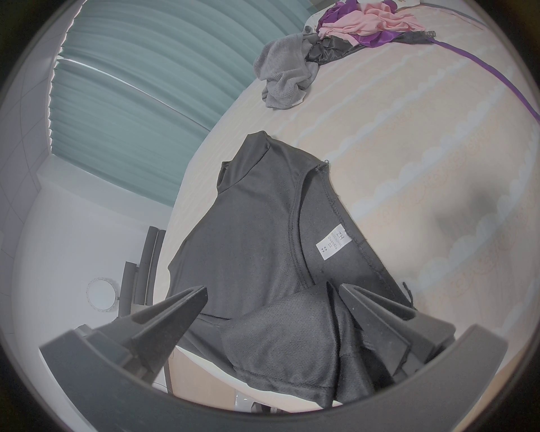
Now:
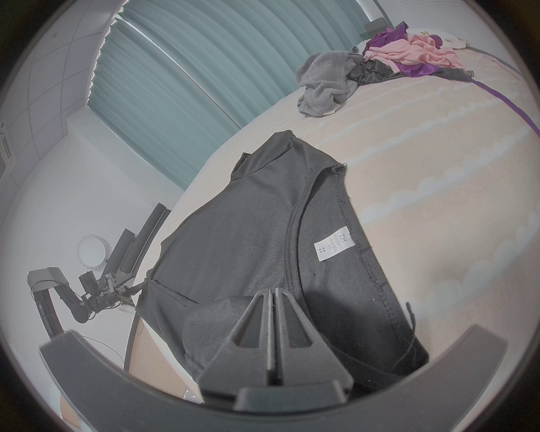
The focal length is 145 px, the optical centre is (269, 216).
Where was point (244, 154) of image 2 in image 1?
[224, 163]
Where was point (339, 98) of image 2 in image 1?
[303, 84]
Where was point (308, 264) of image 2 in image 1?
[315, 264]
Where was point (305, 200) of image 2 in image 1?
[298, 206]
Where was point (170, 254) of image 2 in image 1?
[180, 278]
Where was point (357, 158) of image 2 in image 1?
[336, 152]
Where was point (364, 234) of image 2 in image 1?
[358, 228]
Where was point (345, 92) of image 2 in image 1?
[308, 77]
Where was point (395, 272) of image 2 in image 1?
[389, 258]
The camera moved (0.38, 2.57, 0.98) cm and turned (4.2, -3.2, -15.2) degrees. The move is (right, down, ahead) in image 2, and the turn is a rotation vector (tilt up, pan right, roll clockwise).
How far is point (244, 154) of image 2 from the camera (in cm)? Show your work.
Match in image 1: (224, 163)
Lens distortion: small
Corrected for the turn = (224, 163) rotated by (-4.2, 3.2, 15.2) degrees = (247, 167)
Disparity in y = 167 − 154 = 13 px
Pixels from centre = 167 − 216 = -49 px
Depth = (focal length × move down − pixels from centre × move ahead) / disparity = (145 × 2.57 − (-49) × 0.98) / 13 = (372.65 − (-48.02)) / 13 = 420.67 / 13 = 32.4 cm
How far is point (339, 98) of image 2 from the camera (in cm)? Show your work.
Match in image 1: (303, 84)
Lens distortion: too large to triangulate
Depth ≈ 25.2 cm
